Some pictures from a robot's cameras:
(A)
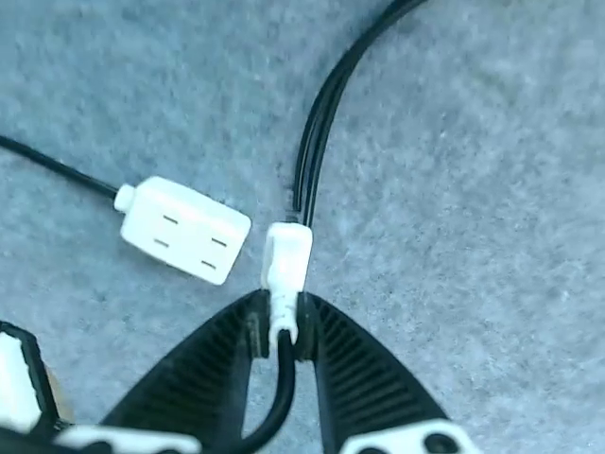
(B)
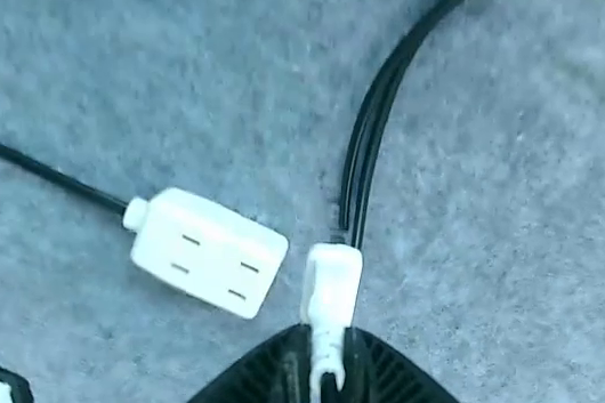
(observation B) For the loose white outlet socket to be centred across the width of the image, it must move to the right.
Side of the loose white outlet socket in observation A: left.
